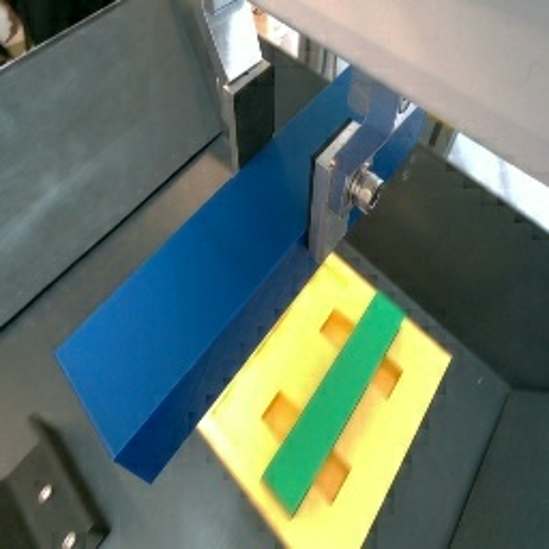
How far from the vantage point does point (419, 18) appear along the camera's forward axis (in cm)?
6.2

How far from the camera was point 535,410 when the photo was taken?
0.368 m

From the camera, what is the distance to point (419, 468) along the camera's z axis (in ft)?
1.243

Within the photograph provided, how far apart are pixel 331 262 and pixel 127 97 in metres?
0.376

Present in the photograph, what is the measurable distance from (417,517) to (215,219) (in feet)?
1.171

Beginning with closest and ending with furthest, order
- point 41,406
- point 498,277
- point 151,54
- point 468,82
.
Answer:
point 468,82, point 498,277, point 41,406, point 151,54

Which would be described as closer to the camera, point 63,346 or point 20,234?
point 63,346

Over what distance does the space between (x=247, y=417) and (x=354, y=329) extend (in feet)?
0.444

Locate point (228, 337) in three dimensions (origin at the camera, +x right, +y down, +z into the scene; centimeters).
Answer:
(-1.5, 1.8, 12.5)

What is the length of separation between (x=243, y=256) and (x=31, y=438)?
0.409 m

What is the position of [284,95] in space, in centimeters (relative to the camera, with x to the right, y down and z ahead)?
(2.3, -19.3, 47.9)

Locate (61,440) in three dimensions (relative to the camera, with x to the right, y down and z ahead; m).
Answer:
(-0.242, 0.146, 0.387)

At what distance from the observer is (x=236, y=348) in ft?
0.437

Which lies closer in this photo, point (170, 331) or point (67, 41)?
point (170, 331)

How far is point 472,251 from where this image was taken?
0.368 m

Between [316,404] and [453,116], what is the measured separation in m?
0.292

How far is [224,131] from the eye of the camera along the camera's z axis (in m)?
0.612

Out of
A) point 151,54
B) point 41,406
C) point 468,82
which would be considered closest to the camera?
point 468,82

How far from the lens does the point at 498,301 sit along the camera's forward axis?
0.373m

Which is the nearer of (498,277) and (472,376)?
(498,277)

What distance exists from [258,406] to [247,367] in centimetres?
3.5

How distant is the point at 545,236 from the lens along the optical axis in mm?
313

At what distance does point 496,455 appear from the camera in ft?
1.202
